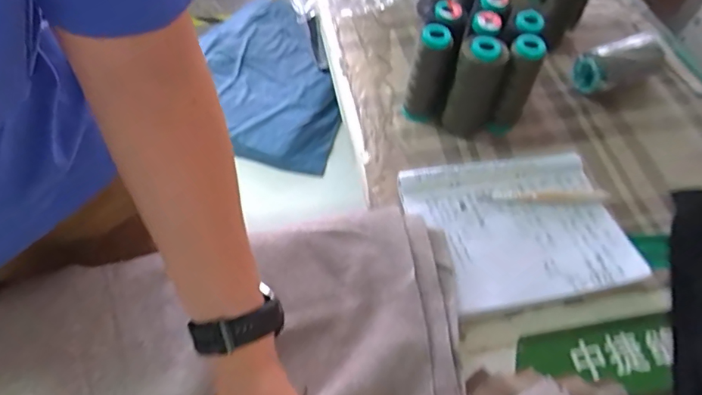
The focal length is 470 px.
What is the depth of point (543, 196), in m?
0.497
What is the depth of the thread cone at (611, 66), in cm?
62.4
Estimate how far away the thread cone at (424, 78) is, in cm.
53.2
